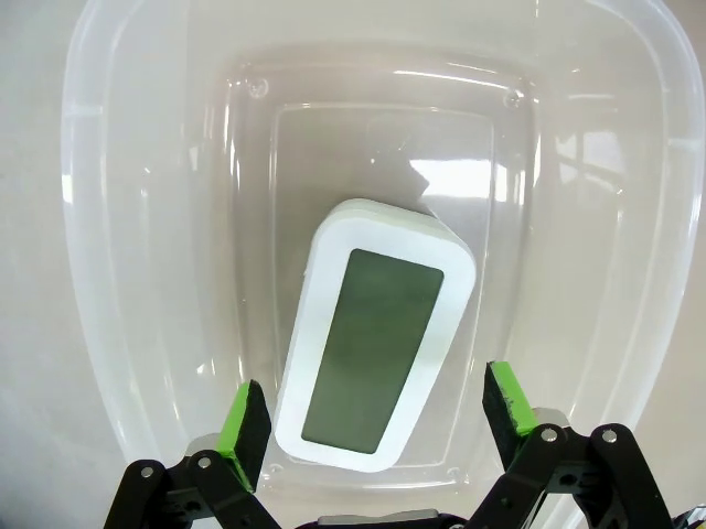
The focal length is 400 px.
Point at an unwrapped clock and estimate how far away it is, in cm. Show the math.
Pixel: (374, 342)
Endpoints: (296, 319), (445, 357)
Size in pixels = √((445 - 296)² + (357 - 319)²) = 154 px
True size ≈ 7.1 cm
Depth = focal length × true size / size in pixels = 400 × 7.1 / 154 = 18.4 cm
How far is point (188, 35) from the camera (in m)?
0.172
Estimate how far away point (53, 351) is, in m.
0.251
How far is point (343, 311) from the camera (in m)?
0.175
